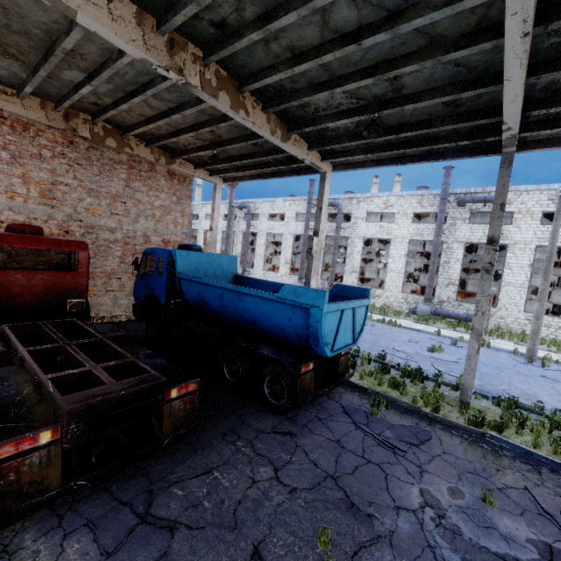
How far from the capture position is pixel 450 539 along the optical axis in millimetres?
4203

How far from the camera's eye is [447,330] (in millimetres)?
20078

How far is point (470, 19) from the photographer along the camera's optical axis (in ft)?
16.1

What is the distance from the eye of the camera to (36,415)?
12.4 ft

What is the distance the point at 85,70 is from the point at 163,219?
7190 millimetres

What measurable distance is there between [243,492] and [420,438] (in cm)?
433

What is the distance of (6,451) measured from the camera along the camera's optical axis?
322cm

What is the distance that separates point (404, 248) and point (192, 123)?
22.6 metres

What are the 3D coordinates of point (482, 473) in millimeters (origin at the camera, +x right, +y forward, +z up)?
(4111, 5707, -3933)

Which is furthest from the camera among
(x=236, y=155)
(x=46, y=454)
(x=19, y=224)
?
(x=236, y=155)

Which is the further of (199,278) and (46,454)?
(199,278)

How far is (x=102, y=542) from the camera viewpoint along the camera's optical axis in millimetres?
3590

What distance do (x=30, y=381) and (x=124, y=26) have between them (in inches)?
257

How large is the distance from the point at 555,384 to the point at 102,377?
15976 millimetres

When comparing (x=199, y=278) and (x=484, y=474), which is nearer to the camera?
(x=484, y=474)

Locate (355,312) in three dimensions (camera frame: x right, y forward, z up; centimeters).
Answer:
(201, 751, -86)

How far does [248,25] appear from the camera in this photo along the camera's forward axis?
222 inches

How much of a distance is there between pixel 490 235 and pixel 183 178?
544 inches

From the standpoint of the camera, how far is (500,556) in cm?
404

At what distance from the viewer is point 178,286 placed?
9.55m

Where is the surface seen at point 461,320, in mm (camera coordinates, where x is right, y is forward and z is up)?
(14751, 22859, -3250)

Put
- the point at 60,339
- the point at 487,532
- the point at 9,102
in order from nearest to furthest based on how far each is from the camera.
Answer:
the point at 487,532
the point at 60,339
the point at 9,102
